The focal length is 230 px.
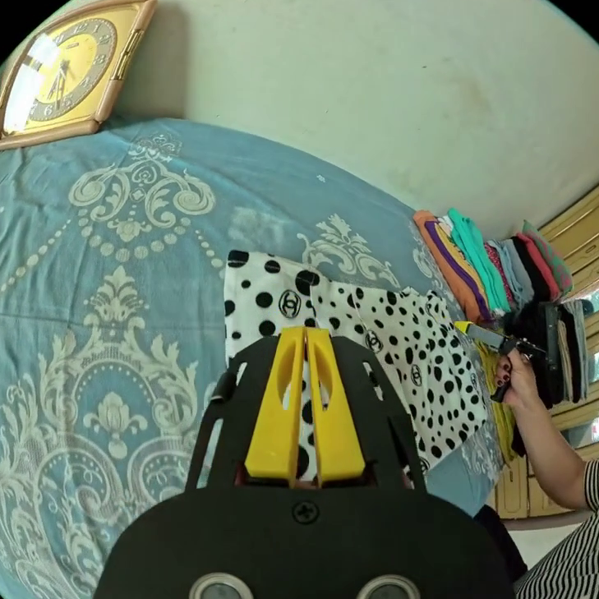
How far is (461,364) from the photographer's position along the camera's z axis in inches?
20.91

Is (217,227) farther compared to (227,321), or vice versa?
(217,227)

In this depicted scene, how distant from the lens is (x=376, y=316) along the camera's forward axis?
479 millimetres

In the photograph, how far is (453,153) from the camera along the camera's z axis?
794mm

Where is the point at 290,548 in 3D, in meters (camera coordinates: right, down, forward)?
(-0.003, 0.053, 0.031)

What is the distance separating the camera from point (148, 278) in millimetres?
304

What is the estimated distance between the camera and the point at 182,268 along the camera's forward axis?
0.338 meters

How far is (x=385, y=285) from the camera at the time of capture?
1.901 feet

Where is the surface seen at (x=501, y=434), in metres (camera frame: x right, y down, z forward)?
(0.735, 0.446, 0.537)

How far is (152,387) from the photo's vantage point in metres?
0.237

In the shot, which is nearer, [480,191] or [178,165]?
[178,165]

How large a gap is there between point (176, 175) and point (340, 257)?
16.30 inches

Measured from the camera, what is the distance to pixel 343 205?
678mm

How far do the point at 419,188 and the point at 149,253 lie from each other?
114.4cm

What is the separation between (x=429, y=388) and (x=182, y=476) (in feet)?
1.676

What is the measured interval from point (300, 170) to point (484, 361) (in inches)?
35.95

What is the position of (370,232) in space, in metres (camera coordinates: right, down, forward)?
(0.210, -0.205, 0.675)

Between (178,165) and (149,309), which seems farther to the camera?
(178,165)

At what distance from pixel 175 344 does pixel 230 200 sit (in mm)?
323

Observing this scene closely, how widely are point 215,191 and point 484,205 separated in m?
1.443

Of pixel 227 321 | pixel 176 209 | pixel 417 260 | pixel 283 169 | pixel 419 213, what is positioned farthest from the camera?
pixel 419 213

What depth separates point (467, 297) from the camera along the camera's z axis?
0.748 metres

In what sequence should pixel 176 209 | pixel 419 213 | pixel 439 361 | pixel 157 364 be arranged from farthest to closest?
pixel 419 213, pixel 439 361, pixel 176 209, pixel 157 364
